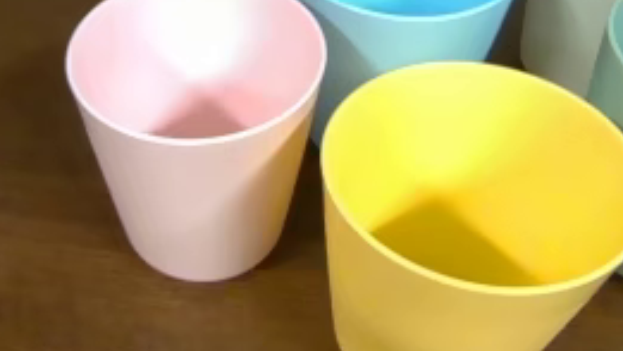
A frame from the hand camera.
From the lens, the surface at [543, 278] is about 24.6 cm away.
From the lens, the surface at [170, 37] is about 25.3 cm away.
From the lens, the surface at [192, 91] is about 27.1 cm away.
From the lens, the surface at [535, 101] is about 22.2 cm away.
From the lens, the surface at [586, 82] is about 31.5 cm away.
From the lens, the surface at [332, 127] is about 20.4 cm away.
